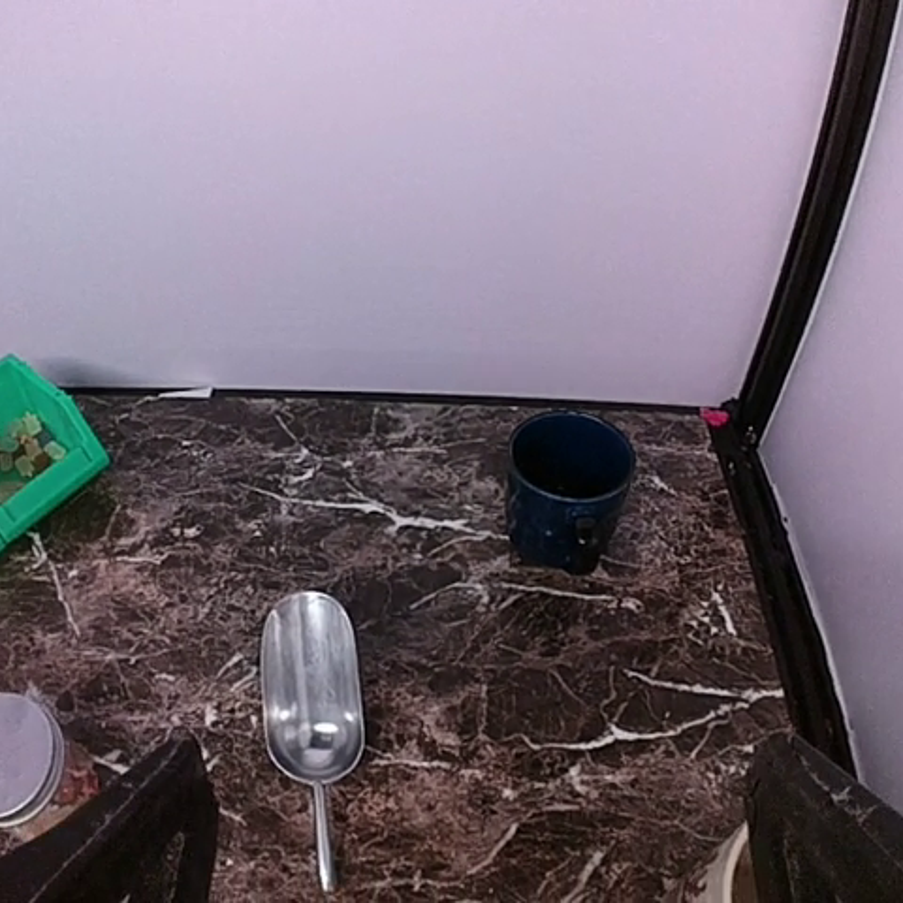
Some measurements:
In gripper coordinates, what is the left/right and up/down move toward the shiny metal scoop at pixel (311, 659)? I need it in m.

0.101 metres left / 0.178 metres down.

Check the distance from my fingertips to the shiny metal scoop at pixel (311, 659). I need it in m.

0.293 metres.

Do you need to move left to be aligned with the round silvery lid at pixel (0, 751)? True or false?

True.

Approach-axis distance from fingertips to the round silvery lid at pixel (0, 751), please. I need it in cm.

11.1 centimetres.

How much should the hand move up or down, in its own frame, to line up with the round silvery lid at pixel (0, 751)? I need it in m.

0.188 metres down.

